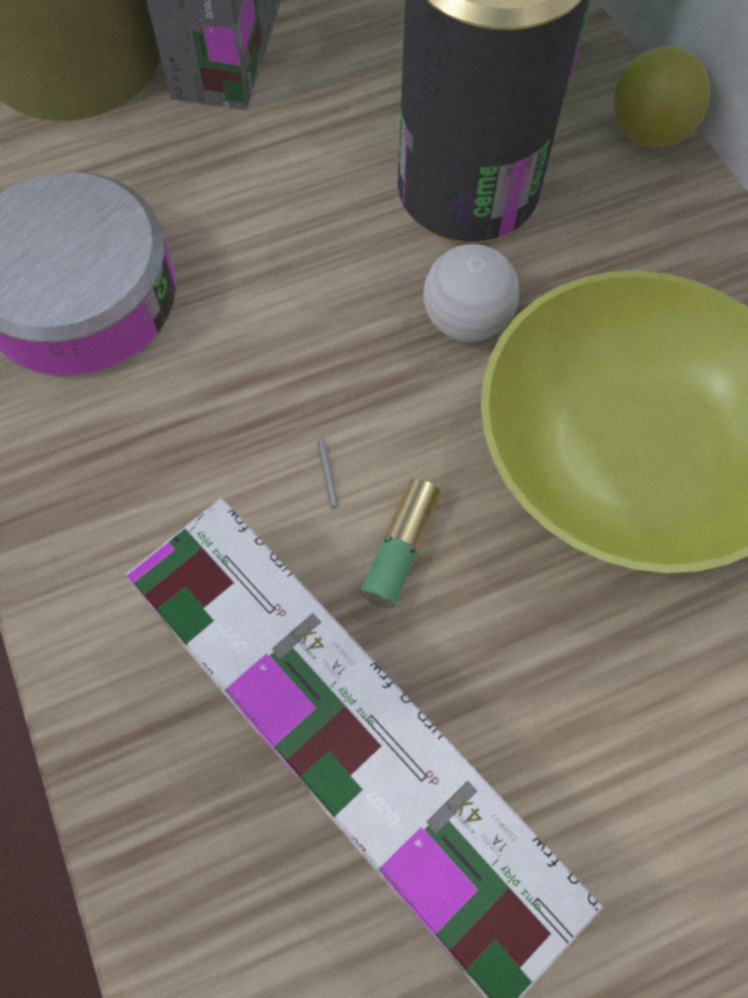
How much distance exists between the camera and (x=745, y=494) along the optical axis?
36.7 cm

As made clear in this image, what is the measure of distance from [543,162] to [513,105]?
0.051 meters

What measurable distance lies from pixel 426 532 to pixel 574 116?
0.230m

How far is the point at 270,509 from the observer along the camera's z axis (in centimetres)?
37.6

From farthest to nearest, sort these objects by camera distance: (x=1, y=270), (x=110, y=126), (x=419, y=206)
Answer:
(x=110, y=126), (x=419, y=206), (x=1, y=270)

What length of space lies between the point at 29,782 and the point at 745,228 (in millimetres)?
904

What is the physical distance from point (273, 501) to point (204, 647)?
8.2 centimetres

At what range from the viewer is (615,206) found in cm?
43.6

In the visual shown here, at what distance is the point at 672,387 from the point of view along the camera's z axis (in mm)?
394

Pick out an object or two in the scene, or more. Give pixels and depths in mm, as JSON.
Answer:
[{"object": "ball", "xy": [661, 96], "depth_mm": 415}]

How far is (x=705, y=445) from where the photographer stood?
1.260 feet

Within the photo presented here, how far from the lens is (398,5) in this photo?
1.595ft

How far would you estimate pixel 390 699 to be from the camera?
1.010 ft

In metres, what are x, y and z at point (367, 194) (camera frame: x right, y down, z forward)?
(-0.003, -0.142, 0.438)

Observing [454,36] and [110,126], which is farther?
[110,126]

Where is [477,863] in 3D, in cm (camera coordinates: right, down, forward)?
(3.2, 11.2, 28.8)

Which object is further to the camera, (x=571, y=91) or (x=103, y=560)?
(x=571, y=91)

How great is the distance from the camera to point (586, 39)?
0.477 metres
